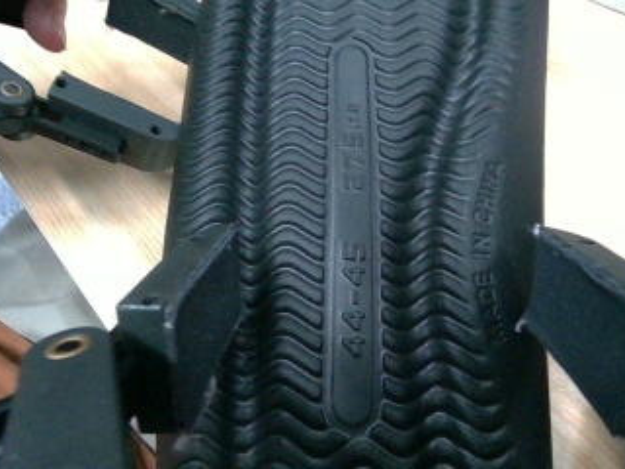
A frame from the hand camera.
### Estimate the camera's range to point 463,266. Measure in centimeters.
10.0

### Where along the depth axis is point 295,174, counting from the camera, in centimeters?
10.9

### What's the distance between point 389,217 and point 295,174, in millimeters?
26

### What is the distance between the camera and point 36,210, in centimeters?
19.6

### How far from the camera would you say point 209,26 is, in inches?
5.2

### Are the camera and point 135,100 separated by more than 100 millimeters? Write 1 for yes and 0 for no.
1

